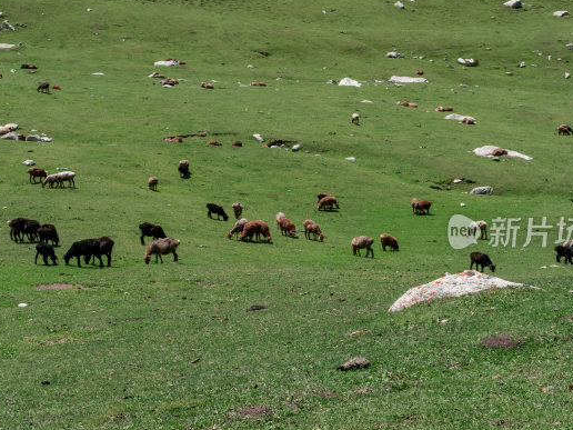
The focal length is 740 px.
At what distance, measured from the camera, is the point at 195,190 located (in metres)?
52.0

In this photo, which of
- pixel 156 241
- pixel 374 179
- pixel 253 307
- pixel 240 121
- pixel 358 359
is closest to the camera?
pixel 358 359

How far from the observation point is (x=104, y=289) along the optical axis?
32207 mm

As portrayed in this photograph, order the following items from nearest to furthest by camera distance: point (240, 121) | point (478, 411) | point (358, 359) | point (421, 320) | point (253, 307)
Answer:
point (478, 411) < point (358, 359) < point (421, 320) < point (253, 307) < point (240, 121)

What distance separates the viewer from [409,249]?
4400cm

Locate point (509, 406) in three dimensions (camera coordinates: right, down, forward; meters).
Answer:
(4.45, 3.83, 15.05)

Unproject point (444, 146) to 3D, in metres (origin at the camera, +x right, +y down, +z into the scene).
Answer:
(13.66, -5.95, 65.28)

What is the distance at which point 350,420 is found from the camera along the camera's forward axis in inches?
604

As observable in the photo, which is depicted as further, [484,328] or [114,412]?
[484,328]

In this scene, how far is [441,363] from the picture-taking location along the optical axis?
719 inches

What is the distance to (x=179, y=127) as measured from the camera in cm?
6554

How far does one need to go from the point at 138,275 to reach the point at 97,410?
17621 mm

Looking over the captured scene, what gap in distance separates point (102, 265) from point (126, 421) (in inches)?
824

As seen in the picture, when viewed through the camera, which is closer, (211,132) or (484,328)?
(484,328)

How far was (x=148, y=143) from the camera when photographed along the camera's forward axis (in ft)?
198

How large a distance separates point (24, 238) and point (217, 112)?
33.1 m

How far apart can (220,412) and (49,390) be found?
574cm

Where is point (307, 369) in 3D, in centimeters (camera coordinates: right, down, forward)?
(52, 395, 1900)

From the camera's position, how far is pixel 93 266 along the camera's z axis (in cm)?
3677

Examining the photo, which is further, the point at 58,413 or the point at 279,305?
the point at 279,305

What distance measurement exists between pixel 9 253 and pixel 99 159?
746 inches

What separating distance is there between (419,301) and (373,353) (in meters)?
4.96

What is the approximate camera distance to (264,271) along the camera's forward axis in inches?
1425
